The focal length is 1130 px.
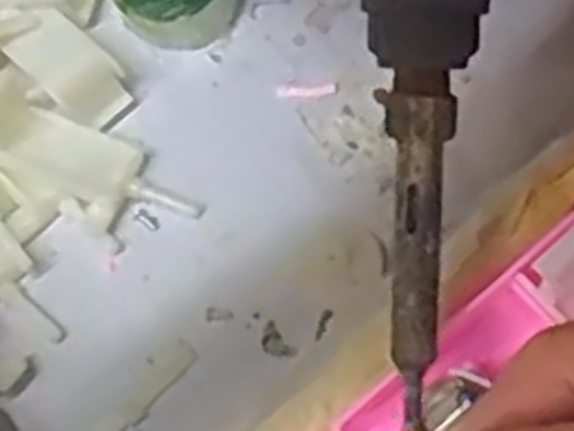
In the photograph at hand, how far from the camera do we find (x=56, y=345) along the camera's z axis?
27.6 centimetres

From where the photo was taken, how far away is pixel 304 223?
282mm

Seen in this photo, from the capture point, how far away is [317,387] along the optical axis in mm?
228

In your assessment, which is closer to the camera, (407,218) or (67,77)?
(407,218)

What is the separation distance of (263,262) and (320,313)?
0.02 metres

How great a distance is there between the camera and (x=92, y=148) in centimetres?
28.8

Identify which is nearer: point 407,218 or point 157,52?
point 407,218

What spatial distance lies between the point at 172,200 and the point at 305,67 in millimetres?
50

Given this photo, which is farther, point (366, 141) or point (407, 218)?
point (366, 141)

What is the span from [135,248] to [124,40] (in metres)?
0.06

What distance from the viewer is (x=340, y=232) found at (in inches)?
10.92

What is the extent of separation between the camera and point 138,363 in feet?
0.90

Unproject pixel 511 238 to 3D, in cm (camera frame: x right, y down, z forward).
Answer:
(4.6, 0.5, 23.1)

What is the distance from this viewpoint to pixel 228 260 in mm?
281

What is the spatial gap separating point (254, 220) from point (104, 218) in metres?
0.04

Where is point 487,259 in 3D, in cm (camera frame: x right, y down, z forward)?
(4.1, 0.9, 23.0)

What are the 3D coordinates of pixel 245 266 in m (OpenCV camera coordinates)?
(-0.010, 0.013, 0.279)

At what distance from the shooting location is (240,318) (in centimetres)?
27.4

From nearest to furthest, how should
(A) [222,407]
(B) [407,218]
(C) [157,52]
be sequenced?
(B) [407,218], (A) [222,407], (C) [157,52]

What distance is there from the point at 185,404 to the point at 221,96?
3.19 inches

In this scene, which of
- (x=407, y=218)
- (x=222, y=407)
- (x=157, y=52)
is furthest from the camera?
(x=157, y=52)

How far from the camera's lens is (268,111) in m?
0.29

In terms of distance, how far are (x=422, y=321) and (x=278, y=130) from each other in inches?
4.01
